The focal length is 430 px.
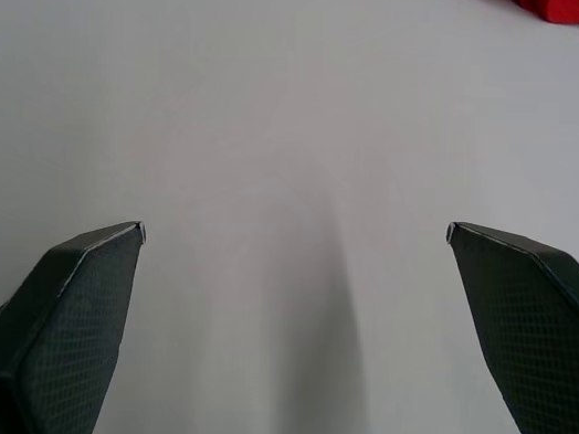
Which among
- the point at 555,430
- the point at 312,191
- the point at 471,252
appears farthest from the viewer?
the point at 312,191

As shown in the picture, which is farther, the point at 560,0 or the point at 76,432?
the point at 560,0

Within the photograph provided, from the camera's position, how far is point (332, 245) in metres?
0.13

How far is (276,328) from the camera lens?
11.3 centimetres

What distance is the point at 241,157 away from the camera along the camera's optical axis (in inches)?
5.40

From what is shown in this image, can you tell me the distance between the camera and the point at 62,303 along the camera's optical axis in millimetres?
60

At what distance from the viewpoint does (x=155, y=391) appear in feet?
0.31

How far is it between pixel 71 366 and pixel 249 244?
0.06m

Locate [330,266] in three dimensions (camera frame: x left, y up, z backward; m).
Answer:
(-0.012, -0.014, -0.128)

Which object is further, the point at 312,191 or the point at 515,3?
the point at 515,3

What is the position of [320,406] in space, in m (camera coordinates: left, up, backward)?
(-0.008, -0.046, -0.107)

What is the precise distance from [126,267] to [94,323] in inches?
0.69

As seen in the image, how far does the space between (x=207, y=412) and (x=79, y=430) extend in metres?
0.03

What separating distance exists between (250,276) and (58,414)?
6.2cm

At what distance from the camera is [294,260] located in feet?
0.41

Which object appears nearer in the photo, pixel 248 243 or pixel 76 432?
pixel 76 432

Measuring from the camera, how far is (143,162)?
0.12 meters

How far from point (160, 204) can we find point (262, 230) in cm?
2.9

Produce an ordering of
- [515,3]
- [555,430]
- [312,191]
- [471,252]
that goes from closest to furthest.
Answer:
[555,430], [471,252], [312,191], [515,3]

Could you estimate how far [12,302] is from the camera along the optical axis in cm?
6.0

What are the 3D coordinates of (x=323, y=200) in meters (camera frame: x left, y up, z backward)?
(-0.011, 0.005, -0.140)

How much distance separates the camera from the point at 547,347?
67mm
